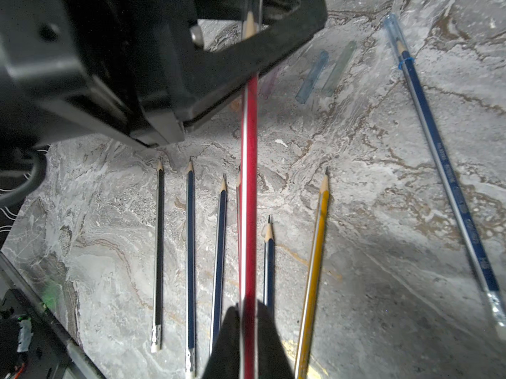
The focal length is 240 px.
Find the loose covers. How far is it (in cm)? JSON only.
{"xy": [311, 76], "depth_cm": 22.5}
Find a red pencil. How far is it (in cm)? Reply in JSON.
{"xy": [249, 160], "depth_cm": 9.2}
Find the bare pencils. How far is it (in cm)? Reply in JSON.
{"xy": [190, 264], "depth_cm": 22.1}
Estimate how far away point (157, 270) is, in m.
0.236
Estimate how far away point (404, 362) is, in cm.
13.2
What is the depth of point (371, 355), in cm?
14.0
